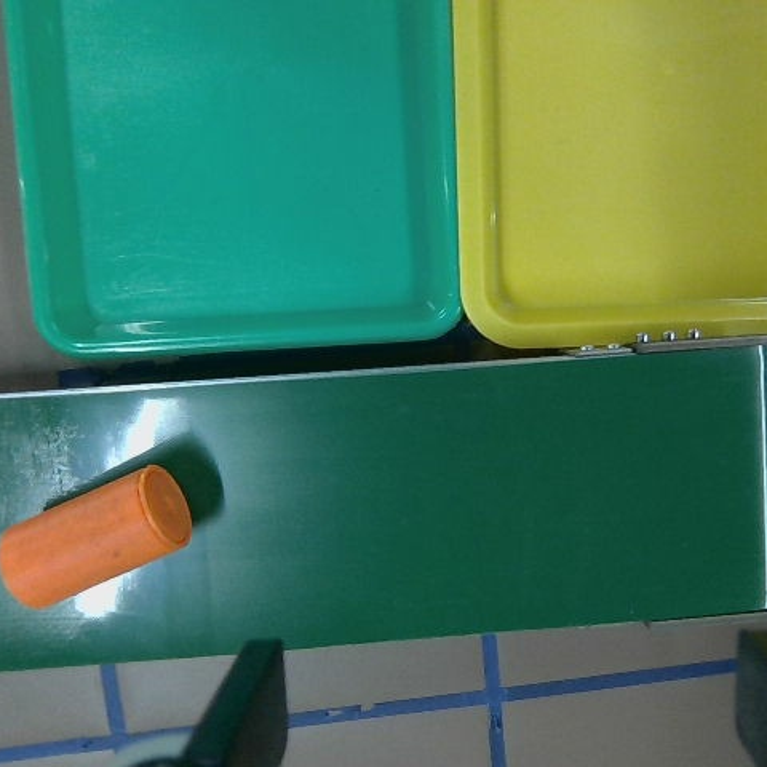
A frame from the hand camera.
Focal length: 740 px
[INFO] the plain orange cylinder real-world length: 9.7 cm.
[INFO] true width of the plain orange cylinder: 4.5 cm.
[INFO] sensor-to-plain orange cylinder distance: 37.3 cm.
